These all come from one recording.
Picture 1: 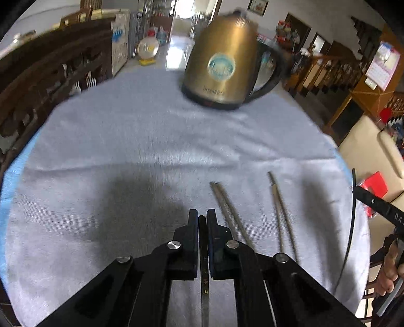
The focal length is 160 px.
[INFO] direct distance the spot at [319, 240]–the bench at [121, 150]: 14.0 inches
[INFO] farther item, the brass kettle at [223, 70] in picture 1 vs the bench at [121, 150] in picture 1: The brass kettle
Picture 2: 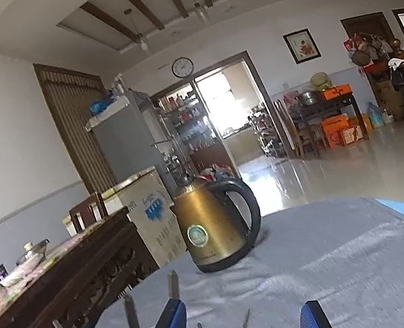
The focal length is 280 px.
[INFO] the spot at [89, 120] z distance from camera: 127.0 inches
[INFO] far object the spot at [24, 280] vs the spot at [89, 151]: The spot at [89, 151]
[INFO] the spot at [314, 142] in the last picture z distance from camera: 160.9 inches
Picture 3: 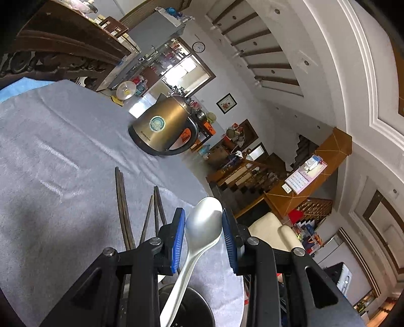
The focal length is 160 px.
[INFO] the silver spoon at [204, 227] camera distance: 4.5 inches
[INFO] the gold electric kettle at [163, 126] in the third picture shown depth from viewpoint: 18.9 inches
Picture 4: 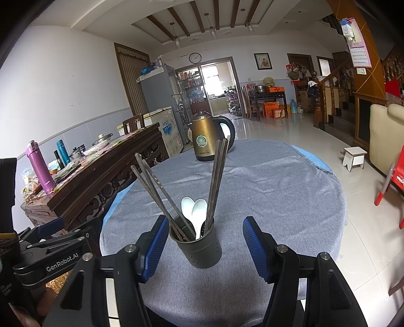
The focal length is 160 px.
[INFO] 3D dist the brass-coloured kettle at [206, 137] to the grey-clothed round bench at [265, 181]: 12.9 inches
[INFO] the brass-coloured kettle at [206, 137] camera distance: 26.1 inches
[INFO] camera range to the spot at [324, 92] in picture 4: 76.5 inches
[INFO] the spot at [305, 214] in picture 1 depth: 8.8 inches
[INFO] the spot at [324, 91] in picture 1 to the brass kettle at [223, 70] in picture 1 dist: 128.7 inches
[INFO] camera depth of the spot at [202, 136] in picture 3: 170.8 inches
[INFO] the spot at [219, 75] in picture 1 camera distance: 11.1 inches
